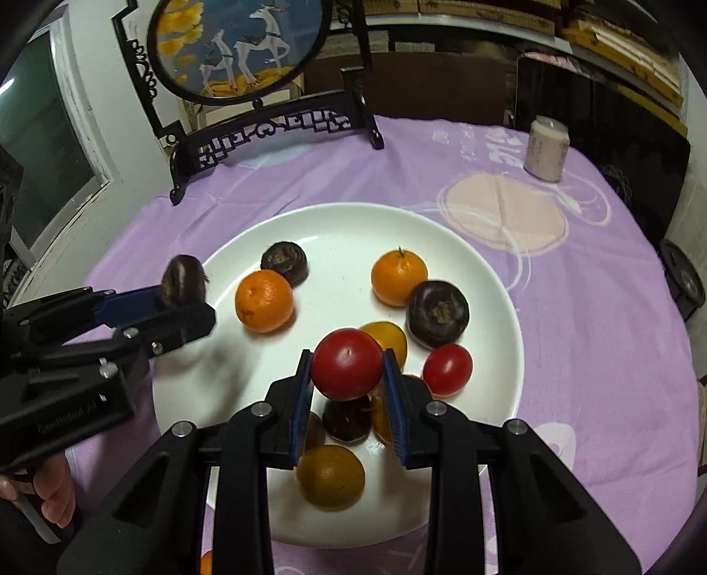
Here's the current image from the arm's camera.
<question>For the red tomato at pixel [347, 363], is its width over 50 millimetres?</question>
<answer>No</answer>
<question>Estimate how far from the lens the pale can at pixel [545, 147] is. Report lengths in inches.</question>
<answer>~10.5 inches</answer>
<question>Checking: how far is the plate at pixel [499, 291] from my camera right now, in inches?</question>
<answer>~6.4 inches</answer>
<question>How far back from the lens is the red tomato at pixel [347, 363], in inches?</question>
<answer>~4.0 inches</answer>
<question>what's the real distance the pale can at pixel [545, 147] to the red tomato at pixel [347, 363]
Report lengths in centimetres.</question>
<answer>~39.1 centimetres</answer>
